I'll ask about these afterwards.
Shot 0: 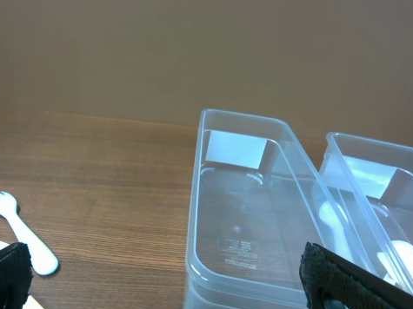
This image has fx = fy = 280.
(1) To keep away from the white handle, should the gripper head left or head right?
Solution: right
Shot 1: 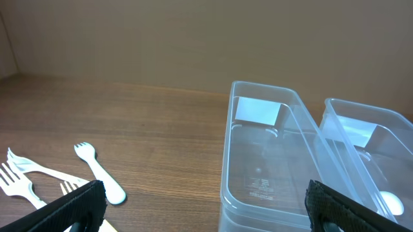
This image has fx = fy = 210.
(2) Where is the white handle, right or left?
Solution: left
